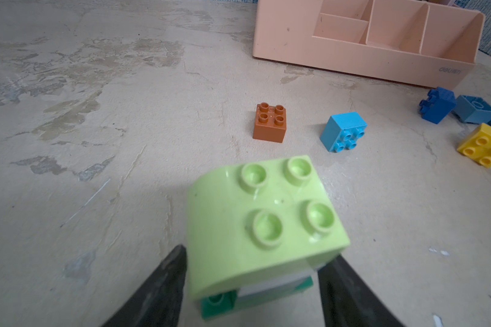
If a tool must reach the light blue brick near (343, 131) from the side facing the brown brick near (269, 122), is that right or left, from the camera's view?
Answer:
Left.
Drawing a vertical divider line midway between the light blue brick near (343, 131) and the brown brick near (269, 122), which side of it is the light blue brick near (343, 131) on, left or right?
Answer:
Right.
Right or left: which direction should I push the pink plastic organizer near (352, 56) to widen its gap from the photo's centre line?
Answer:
Right.
